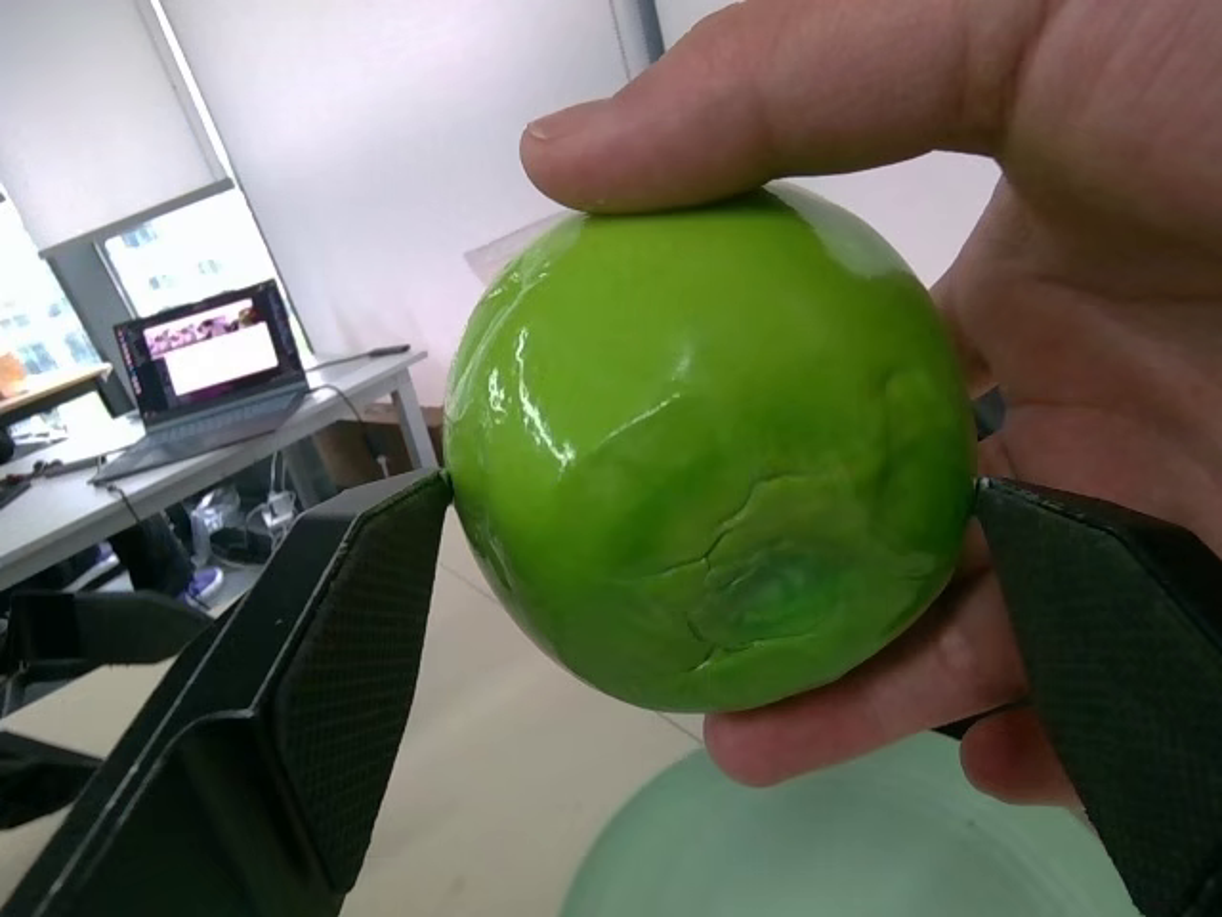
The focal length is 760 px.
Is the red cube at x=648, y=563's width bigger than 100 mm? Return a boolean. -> red cube not found
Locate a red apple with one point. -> no red apple in view
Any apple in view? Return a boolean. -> true
